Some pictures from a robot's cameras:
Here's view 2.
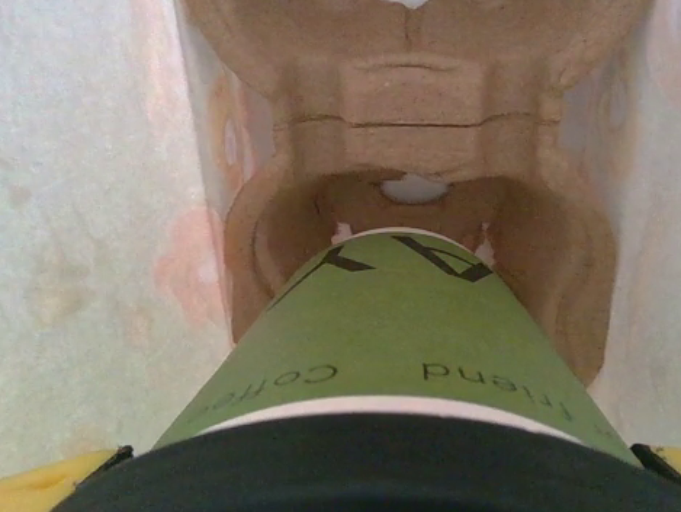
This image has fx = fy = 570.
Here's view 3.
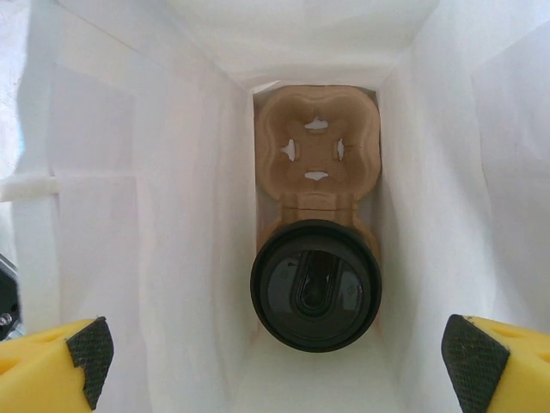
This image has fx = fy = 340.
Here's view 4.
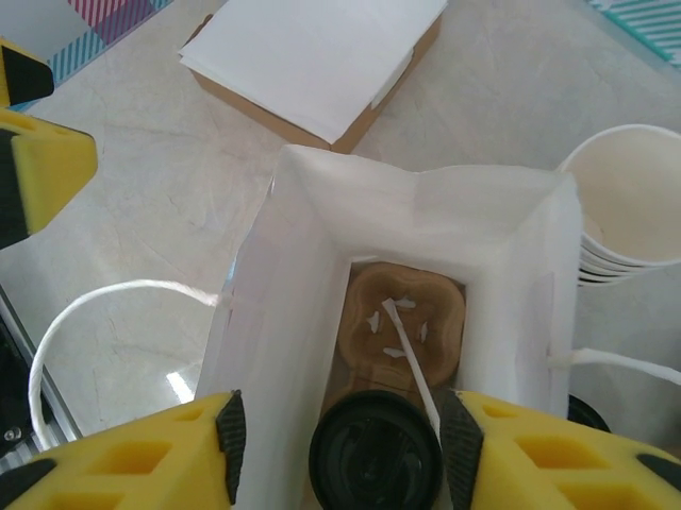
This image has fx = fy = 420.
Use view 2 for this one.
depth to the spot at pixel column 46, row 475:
8 cm
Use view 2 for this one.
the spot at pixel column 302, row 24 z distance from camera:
17 cm
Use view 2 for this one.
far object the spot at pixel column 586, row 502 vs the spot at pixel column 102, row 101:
the spot at pixel column 102, row 101
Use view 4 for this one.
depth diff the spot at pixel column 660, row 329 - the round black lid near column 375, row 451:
11 cm
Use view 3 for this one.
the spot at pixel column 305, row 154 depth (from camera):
32 cm
